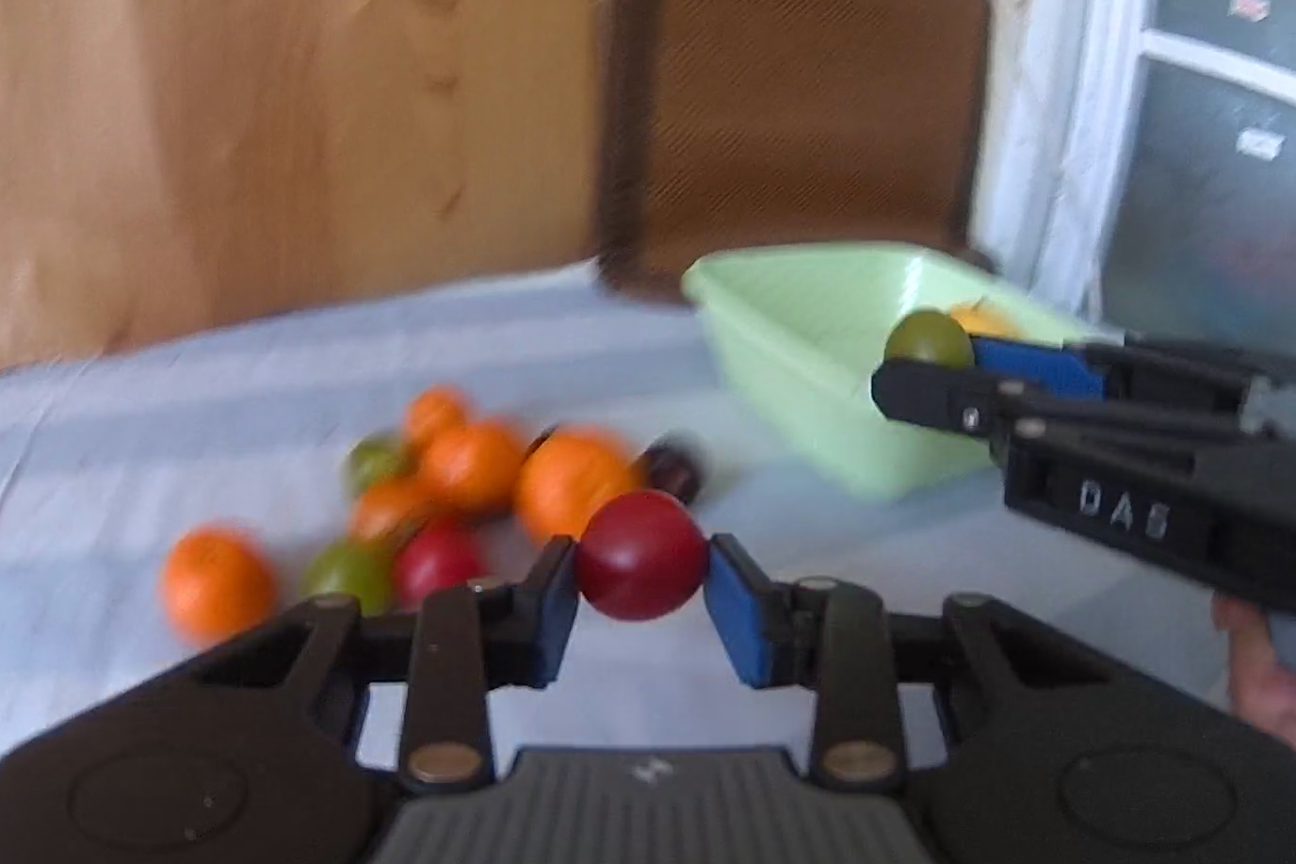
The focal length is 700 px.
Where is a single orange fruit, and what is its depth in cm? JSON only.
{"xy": [216, 585], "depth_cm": 17.1}
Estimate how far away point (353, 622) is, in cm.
8.9
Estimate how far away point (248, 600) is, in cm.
17.7
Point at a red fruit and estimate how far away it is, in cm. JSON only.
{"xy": [639, 555], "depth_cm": 13.9}
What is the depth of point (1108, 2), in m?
0.484
